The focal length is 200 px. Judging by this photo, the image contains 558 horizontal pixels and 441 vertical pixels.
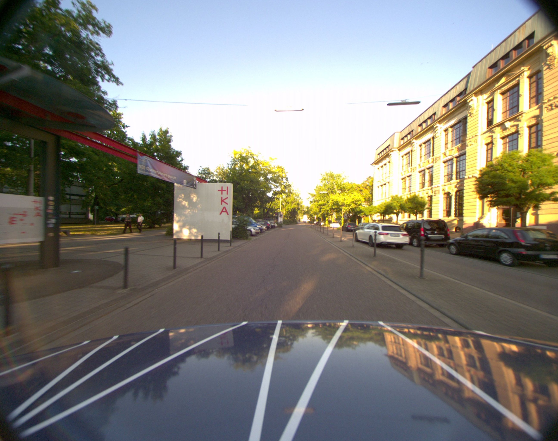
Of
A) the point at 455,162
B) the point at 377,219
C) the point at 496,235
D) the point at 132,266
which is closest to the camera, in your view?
the point at 132,266

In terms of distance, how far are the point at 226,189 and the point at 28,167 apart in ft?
44.8

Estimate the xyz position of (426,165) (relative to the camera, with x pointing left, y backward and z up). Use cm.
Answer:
(-2377, -3175, 931)

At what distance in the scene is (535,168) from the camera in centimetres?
1210

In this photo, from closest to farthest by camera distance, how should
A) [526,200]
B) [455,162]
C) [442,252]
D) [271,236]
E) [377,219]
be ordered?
[442,252], [526,200], [271,236], [455,162], [377,219]

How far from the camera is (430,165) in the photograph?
30.8 m

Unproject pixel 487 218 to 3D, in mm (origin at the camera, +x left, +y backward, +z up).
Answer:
(-21981, -20815, 474)

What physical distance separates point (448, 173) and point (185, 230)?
35162 mm

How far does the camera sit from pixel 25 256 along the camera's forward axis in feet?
24.5

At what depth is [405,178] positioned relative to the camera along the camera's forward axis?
39.7 metres

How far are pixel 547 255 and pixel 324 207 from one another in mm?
45543

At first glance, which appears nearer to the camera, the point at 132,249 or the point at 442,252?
the point at 132,249

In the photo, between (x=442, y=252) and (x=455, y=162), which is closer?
(x=442, y=252)

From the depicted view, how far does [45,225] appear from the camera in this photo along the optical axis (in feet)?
17.9

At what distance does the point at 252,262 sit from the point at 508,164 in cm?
1800

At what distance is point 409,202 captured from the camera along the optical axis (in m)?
25.2

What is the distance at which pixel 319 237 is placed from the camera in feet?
58.1

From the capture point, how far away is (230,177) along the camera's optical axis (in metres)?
25.8

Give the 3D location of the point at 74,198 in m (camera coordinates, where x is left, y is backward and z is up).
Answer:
(40.58, -38.74, 4.72)

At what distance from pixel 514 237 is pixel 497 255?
3.01ft

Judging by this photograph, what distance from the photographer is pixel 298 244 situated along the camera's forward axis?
12836 mm

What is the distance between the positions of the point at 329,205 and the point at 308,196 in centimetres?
571

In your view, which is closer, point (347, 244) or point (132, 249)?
point (132, 249)
